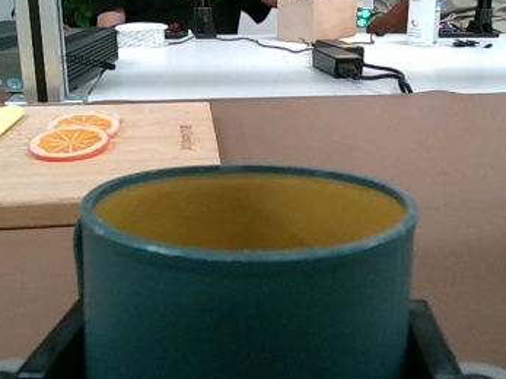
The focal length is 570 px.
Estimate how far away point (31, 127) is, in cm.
47.7
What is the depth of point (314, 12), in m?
1.183
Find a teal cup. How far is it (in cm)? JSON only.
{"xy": [245, 287], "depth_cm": 9.6}
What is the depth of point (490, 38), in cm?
134.3
